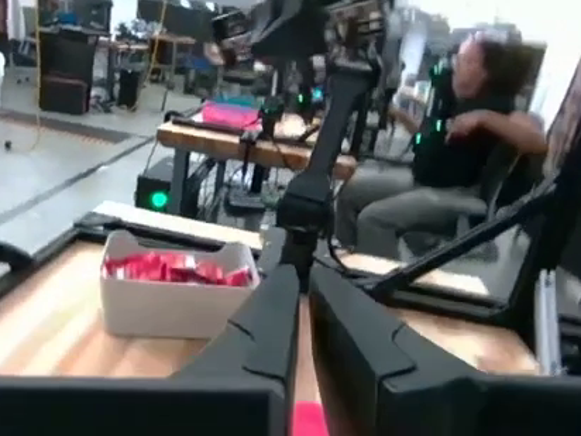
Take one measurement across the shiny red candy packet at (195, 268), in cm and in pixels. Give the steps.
Real size ≈ 19.5 cm
Edges: (103, 263), (249, 272)
Size in pixels = √((249 − 103)² + (272 − 263)²) = 146 px
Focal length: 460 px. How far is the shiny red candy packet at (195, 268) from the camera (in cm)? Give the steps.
Depth = focal length × real size / size in pixels = 460 × 19.5 / 146 = 61.4 cm
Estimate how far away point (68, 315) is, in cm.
57.4
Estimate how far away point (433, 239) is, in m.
1.97
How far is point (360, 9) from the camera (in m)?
0.41
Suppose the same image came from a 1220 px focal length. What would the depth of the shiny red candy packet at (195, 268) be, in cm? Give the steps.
Depth = focal length × real size / size in pixels = 1220 × 19.5 / 146 = 162.9 cm
